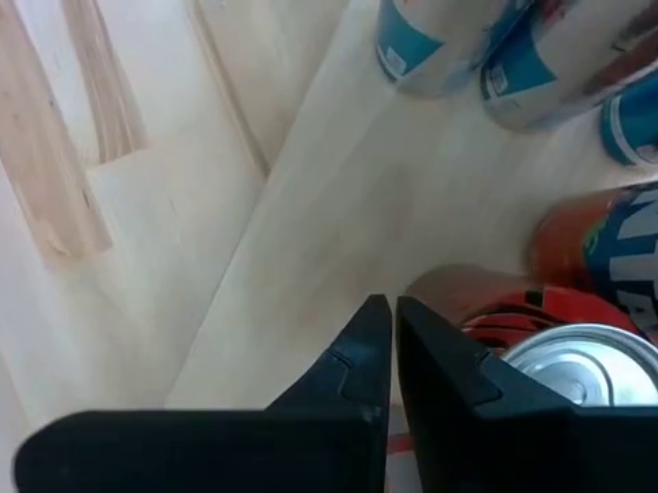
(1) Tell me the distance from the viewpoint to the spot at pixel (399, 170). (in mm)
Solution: 221
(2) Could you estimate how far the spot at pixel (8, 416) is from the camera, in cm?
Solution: 27.9
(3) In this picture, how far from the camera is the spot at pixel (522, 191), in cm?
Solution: 21.9
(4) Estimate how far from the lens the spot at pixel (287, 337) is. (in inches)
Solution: 8.9
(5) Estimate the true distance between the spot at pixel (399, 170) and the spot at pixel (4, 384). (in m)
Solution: 0.266
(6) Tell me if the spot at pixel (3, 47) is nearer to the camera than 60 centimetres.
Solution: Yes
